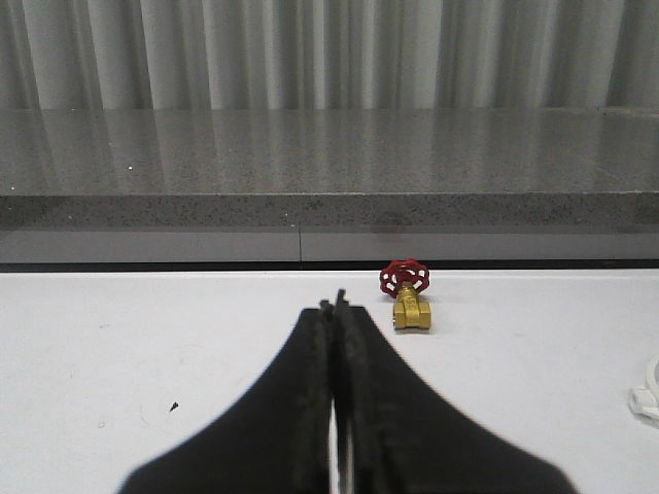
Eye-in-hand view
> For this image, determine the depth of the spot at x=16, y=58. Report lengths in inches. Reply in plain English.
Seen from the camera, the spot at x=16, y=58 lies at a depth of 42.3 in.
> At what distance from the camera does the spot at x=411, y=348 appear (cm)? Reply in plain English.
Looking through the camera, the spot at x=411, y=348 is about 45.7 cm away.
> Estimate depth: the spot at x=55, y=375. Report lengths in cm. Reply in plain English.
The z-distance from the camera to the spot at x=55, y=375 is 42.8 cm.
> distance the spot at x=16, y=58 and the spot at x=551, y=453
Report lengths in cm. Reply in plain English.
Between the spot at x=16, y=58 and the spot at x=551, y=453, the distance is 120.4 cm.
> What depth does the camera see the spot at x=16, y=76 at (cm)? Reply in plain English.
The estimated depth of the spot at x=16, y=76 from the camera is 109.2 cm.
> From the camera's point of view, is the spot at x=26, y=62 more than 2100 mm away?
no
